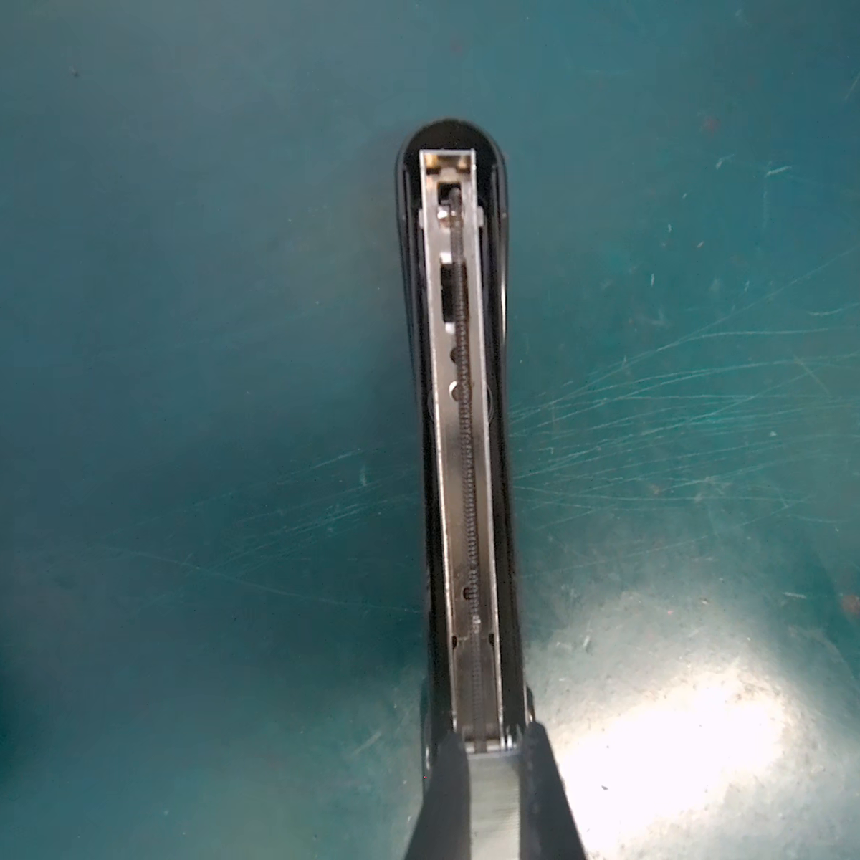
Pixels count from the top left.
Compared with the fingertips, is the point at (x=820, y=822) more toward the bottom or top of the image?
Bottom.

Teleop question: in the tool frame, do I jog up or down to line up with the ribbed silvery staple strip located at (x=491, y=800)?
Down.

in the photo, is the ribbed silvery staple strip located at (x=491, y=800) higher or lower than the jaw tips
Lower.

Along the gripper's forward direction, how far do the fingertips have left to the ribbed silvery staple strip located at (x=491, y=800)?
Approx. 0.008 metres.

